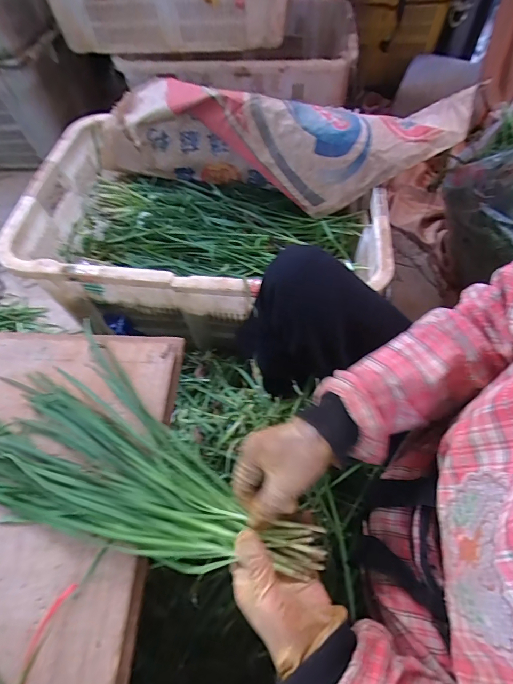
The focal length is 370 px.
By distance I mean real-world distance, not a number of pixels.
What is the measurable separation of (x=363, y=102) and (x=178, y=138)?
0.89m

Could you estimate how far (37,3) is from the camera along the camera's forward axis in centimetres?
98.9

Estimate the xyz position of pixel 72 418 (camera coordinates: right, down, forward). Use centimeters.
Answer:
(-21.8, 9.0, 44.0)

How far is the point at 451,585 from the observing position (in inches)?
10.94

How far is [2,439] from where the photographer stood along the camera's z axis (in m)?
0.43

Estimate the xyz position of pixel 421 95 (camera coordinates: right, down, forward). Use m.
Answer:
(0.575, -0.860, 1.297)

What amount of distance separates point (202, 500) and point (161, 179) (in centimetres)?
75.8

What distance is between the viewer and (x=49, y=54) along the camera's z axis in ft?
3.52

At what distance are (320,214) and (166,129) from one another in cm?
38.5

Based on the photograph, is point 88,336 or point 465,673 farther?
point 88,336

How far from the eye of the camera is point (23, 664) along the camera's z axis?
333 millimetres

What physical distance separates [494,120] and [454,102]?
0.12 m

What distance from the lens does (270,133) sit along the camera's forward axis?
0.69 metres

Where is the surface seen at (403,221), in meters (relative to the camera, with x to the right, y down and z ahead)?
(0.433, -0.356, 1.095)

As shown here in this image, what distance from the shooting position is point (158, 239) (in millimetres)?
764

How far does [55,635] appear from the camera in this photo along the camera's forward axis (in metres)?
0.34

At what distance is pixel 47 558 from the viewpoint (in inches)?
14.86

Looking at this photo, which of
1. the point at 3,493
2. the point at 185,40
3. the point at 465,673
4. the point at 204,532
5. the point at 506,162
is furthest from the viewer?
the point at 185,40

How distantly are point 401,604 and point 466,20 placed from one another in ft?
5.18

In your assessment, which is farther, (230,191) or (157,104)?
(230,191)

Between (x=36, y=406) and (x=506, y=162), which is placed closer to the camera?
(x=36, y=406)

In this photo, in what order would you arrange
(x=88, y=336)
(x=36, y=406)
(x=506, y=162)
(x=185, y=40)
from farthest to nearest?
(x=185, y=40) → (x=506, y=162) → (x=88, y=336) → (x=36, y=406)

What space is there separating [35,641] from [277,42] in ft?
4.73
